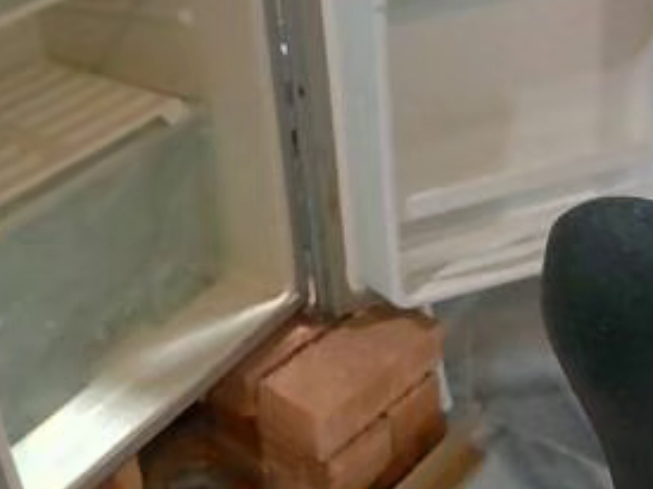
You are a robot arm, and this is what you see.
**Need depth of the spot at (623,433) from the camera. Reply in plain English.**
Measured from the camera, the spot at (623,433) is 9.3 centimeters away.

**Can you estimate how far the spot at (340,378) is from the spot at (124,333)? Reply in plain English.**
The vector from the spot at (124,333) to the spot at (340,378) has a length of 22.5 centimeters.

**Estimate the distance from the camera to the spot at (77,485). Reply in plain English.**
The spot at (77,485) sits 83.9 centimeters from the camera.

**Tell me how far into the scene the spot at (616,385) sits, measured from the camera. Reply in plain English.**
Along the camera's viewing axis, the spot at (616,385) is 9.3 centimeters out.

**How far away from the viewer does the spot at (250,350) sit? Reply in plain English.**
From the lens, the spot at (250,350) is about 99.9 centimeters away.

